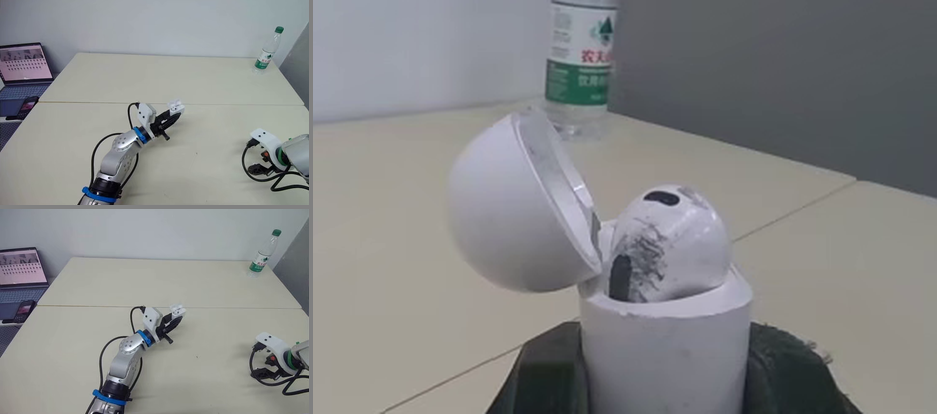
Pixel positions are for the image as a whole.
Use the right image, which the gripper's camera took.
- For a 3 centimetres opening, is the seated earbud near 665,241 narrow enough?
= Yes.
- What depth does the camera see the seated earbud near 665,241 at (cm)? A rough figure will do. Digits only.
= 7
